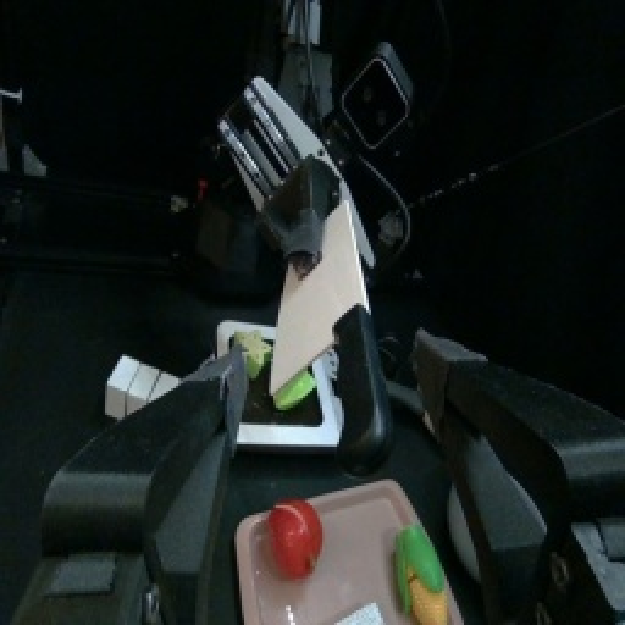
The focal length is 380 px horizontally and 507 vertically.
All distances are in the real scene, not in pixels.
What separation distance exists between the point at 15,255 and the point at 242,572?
37.6 cm

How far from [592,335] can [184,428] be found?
0.589m

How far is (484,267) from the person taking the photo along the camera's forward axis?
0.624 m

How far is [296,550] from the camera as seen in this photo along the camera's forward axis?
33.6cm

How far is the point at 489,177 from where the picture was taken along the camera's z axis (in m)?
0.585

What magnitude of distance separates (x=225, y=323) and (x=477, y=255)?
16.49 inches

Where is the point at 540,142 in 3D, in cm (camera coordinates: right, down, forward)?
(30.9, -17.3, 51.4)

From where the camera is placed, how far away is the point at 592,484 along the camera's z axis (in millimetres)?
72

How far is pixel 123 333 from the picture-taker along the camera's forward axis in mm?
445

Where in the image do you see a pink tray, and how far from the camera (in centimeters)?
[340,518], 41.3 centimeters

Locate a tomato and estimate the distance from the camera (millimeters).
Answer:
(294, 538), 337 millimeters

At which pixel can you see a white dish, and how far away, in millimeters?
(274, 411), 423 millimeters

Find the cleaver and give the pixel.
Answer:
(321, 306)

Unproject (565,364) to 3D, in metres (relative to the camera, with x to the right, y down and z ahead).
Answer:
(0.366, 0.056, 0.550)

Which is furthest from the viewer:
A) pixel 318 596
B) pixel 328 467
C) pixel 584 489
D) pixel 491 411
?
pixel 328 467

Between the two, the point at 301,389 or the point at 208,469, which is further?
the point at 301,389

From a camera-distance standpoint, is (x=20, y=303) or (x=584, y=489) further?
(x=20, y=303)

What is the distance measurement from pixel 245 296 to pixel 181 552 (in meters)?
0.427

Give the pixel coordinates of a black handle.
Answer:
[362,404]

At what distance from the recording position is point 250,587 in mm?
330

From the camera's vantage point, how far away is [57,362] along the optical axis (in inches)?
15.50

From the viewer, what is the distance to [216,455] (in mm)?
118
